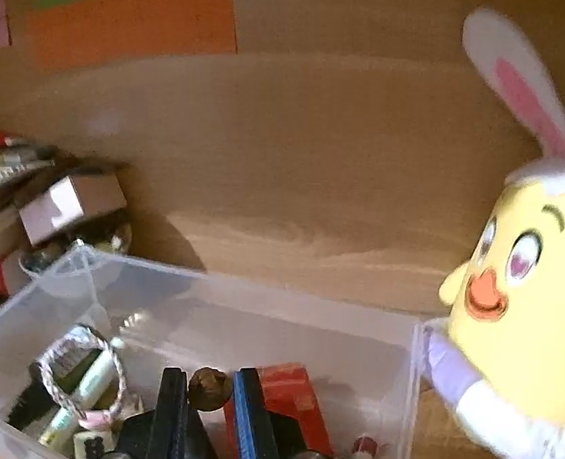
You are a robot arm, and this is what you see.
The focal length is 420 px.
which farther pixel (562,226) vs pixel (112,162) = pixel (112,162)
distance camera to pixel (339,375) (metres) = 0.277
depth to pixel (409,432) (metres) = 0.170
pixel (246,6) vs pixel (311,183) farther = pixel (311,183)
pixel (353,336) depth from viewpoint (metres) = 0.259
